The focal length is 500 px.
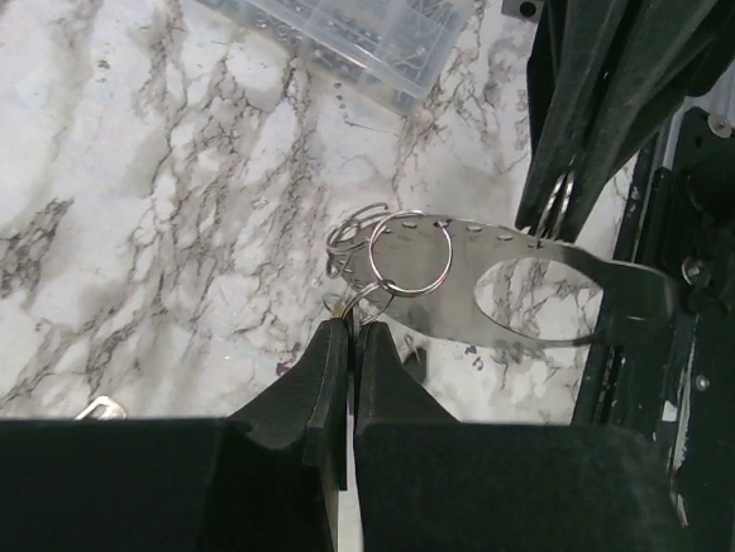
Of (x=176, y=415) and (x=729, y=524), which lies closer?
(x=176, y=415)

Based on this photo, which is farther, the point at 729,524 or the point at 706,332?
the point at 706,332

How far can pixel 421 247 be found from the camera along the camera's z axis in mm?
153

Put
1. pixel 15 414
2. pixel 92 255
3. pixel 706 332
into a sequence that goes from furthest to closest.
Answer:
pixel 706 332
pixel 92 255
pixel 15 414

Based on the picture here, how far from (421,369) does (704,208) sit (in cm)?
31.9

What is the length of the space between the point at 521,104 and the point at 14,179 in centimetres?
39.4

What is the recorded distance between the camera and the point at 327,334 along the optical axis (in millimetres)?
126

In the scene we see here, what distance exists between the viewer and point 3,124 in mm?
317

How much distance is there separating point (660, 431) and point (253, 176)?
37.0 centimetres

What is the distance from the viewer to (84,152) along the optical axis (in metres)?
0.325

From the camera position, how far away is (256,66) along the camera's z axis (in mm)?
378

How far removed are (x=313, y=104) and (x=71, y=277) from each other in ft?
0.681

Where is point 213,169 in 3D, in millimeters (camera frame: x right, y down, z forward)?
(-107, -74, 346)

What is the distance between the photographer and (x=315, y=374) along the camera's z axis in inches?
3.90

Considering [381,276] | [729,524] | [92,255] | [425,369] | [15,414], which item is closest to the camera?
[381,276]

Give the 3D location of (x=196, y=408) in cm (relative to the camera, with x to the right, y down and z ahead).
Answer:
(-10.3, 7.9, 30.0)

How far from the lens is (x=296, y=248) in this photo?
13.61 inches

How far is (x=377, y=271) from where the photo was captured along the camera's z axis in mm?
150

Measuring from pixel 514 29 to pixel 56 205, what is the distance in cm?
41.7

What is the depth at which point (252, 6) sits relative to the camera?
14.32 inches

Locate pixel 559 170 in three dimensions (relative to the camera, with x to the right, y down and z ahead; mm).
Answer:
(51, -28, 129)

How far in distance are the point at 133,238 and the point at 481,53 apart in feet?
1.101

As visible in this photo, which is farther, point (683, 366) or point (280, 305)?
point (683, 366)
